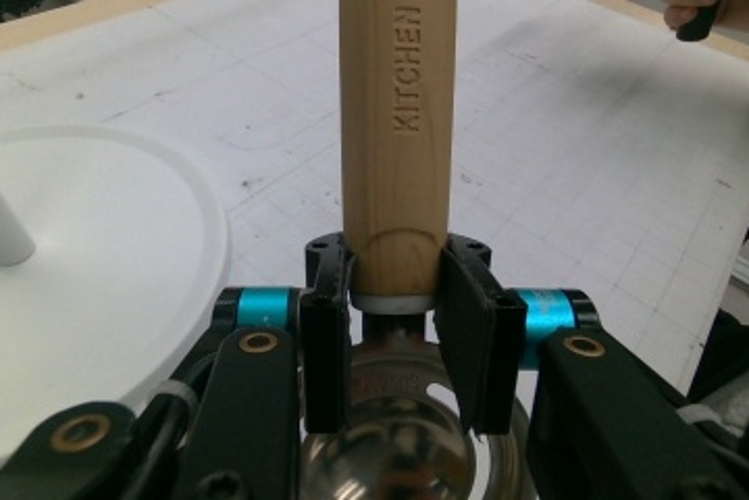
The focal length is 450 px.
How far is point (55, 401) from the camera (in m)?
0.184
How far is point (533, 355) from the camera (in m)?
0.077
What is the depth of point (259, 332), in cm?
7.1
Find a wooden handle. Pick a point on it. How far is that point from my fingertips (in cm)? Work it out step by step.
Where the fingertips would meet: at (388, 279), depth ≈ 11.4 cm
Wooden handle: at (394, 134), depth ≈ 9.2 cm
Ahead = object depth - fingertip depth = 9.2 - 11.4 = -2.2 cm
Right of the fingertips ≈ -0.1 cm
Down from the fingertips ≈ -3.1 cm
Distance = √(ahead² + right² + down²) = √((-2.2)² + (-0.1)² + (-3.1)²) = 3.8 cm
